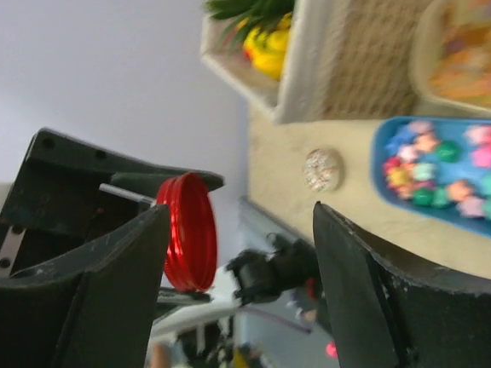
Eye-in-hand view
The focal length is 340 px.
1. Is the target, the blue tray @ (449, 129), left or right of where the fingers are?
right
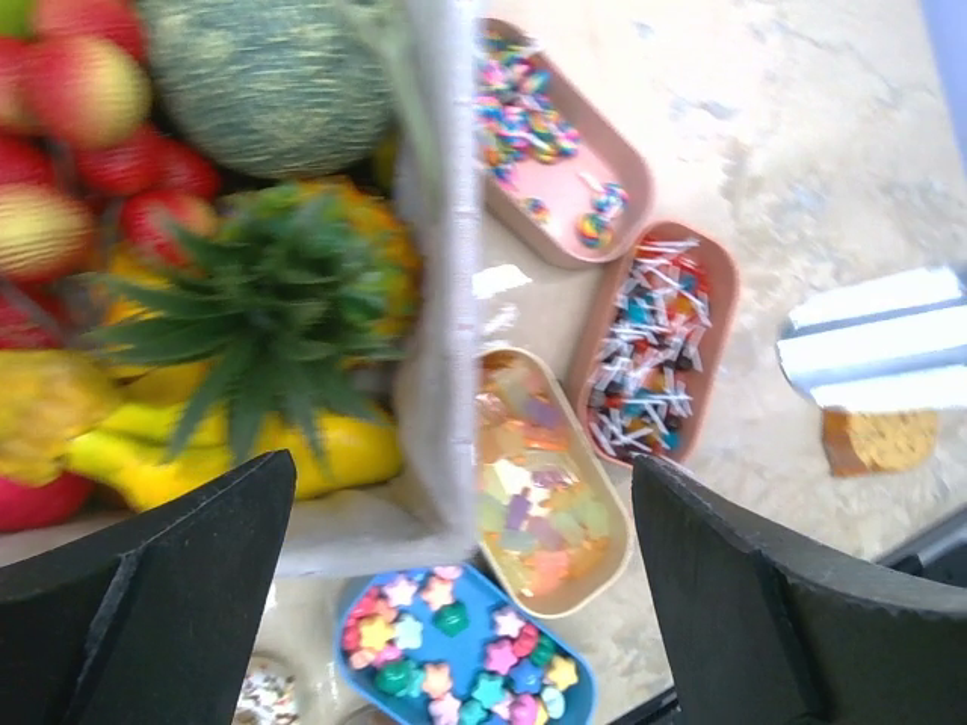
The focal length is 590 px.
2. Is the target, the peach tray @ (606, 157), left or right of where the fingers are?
right
